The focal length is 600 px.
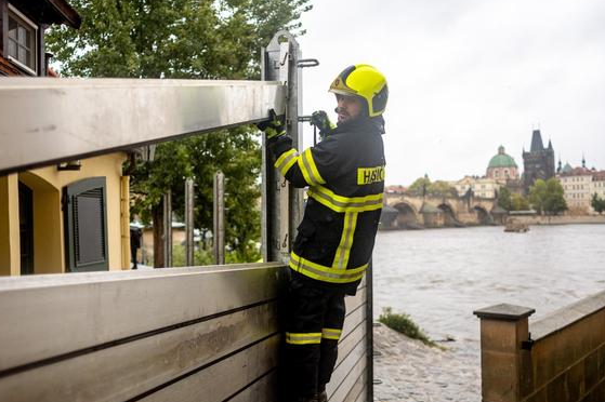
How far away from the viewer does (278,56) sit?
9.56ft

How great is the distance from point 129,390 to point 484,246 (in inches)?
2573

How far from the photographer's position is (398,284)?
30.5m

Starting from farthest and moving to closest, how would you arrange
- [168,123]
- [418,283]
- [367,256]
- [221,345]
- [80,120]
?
[418,283] > [367,256] > [221,345] > [168,123] > [80,120]

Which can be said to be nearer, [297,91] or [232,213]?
[297,91]

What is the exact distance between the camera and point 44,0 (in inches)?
336

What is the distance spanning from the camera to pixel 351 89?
2.57 meters

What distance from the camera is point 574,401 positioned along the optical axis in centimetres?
538

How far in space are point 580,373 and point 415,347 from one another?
5.70m

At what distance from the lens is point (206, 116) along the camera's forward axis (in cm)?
160

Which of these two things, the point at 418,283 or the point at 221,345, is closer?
the point at 221,345

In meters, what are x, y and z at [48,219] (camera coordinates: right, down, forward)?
(-3.53, 0.26, 8.31)

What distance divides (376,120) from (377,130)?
0.15 feet

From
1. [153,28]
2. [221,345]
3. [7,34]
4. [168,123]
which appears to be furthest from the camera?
[153,28]

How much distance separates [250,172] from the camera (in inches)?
708

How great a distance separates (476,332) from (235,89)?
1431 cm

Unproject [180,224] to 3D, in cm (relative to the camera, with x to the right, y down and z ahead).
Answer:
(-647, 123, 3174)

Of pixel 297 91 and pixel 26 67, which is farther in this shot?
pixel 26 67

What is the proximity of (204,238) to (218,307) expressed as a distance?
18535mm

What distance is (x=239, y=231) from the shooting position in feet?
59.2

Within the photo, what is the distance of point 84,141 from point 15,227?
20.8 feet

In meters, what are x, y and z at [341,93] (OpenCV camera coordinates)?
(0.17, -0.46, 2.59)

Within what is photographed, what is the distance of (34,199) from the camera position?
27.4 feet
